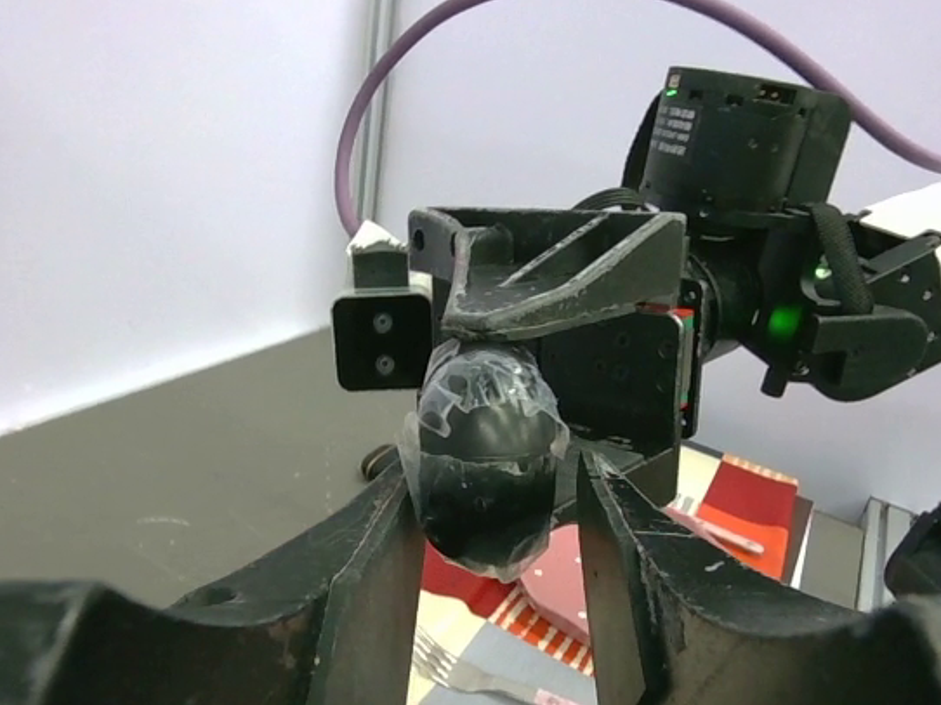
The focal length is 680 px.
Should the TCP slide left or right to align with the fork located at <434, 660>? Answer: left
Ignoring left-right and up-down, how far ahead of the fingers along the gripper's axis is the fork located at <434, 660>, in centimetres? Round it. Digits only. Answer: 7
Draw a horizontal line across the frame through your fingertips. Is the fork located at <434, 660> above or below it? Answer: below
